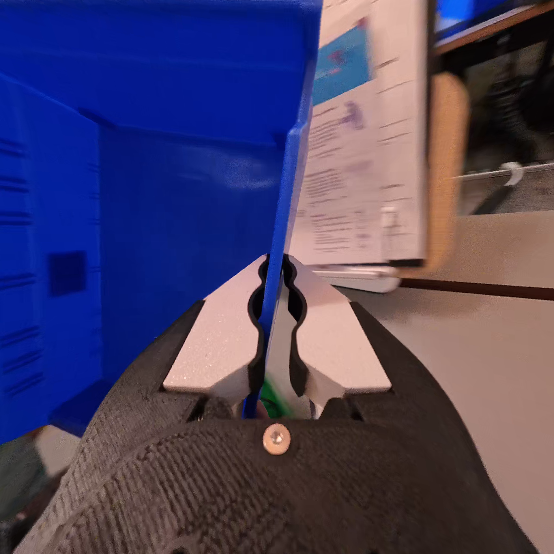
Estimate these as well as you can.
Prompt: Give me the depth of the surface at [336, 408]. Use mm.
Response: Roughly 58 mm.

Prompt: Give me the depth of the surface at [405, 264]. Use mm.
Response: Roughly 323 mm.

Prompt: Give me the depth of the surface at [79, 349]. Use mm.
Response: Roughly 224 mm.

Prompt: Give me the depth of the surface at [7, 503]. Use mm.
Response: Roughly 1518 mm.

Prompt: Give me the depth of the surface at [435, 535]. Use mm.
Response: Roughly 38 mm.

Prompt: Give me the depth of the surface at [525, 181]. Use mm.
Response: Roughly 1230 mm.

